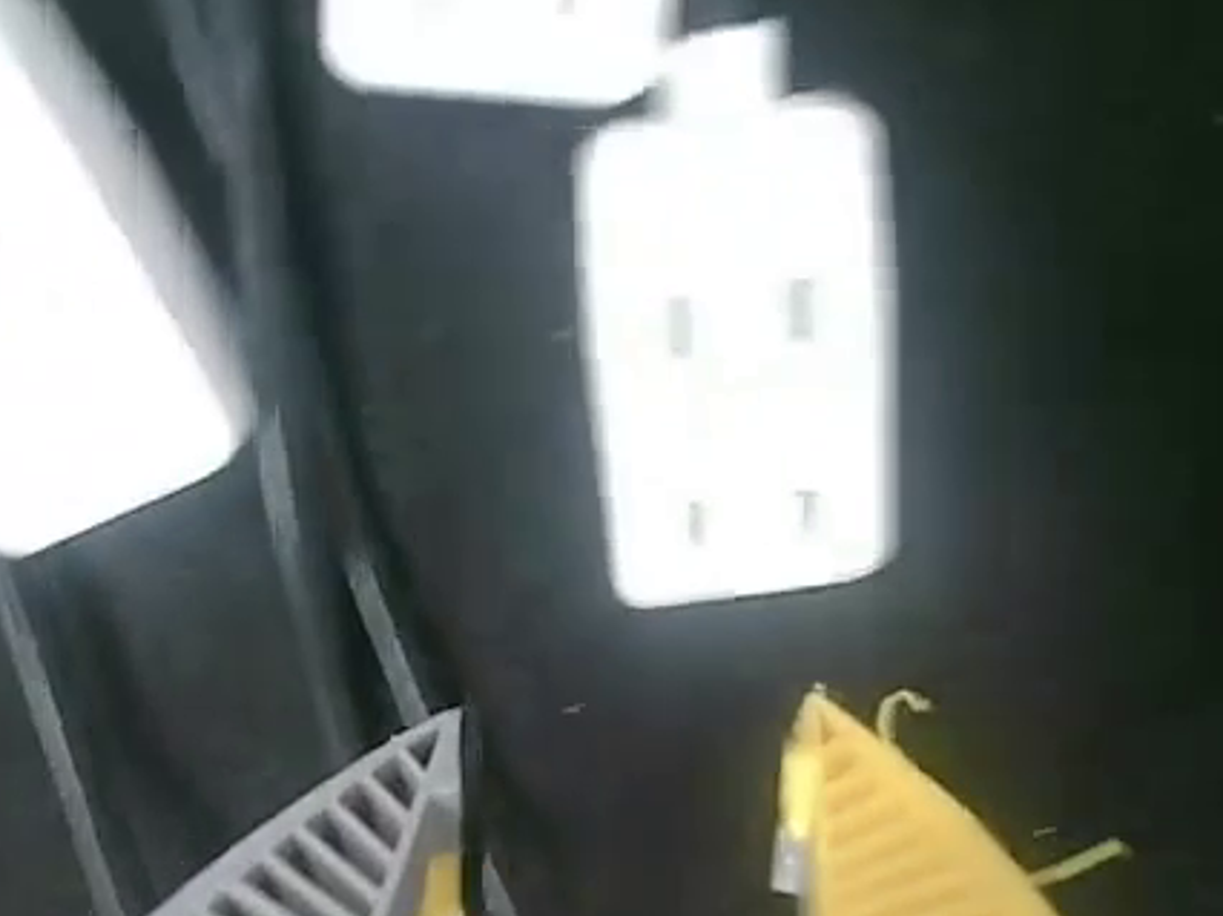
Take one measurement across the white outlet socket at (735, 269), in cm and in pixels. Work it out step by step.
Real span ≈ 6.3 cm
Opposite edges: (722, 29), (754, 596)
Span in pixels = √((754 - 722)² + (596 - 29)²) = 568 px
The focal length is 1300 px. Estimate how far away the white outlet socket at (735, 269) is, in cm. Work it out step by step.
Depth = focal length × real span / span in pixels = 1300 × 6.3 / 568 = 14.4 cm
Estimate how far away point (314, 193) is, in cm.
14.2
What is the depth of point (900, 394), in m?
0.15
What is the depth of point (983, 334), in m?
0.15
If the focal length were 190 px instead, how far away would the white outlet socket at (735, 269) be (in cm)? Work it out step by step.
Depth = focal length × real span / span in pixels = 190 × 6.3 / 568 = 2.1 cm
